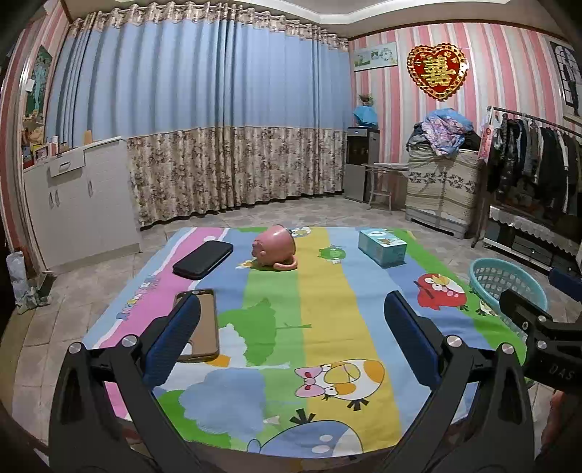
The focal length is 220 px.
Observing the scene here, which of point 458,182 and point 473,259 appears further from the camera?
point 458,182

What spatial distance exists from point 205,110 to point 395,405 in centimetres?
254.1

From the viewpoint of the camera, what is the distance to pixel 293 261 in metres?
0.470

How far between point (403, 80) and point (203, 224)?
9.870 feet

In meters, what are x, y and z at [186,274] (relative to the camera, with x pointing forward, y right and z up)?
(0.415, -0.211, -0.086)

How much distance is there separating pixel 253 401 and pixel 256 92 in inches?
107.47

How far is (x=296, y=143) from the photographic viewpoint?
2.727m

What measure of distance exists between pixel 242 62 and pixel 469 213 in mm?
2885

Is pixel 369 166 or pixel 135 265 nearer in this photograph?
pixel 135 265

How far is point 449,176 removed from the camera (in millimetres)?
1718

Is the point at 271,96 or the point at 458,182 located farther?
the point at 271,96

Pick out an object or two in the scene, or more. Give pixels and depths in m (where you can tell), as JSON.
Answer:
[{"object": "striped cartoon blanket", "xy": [327, 291], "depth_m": 0.387}, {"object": "brown phone case", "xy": [202, 325]}, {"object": "black case", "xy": [203, 259], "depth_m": 0.467}, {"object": "pink mug", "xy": [274, 247], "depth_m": 0.452}]

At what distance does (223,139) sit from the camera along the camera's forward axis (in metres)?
2.203

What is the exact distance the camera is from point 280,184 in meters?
2.828

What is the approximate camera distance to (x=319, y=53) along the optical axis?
240.2cm

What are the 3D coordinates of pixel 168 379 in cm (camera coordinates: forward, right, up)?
(18.8, -14.0, -17.0)

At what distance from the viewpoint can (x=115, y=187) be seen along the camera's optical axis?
1.272 metres

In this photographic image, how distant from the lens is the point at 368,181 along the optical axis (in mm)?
2843
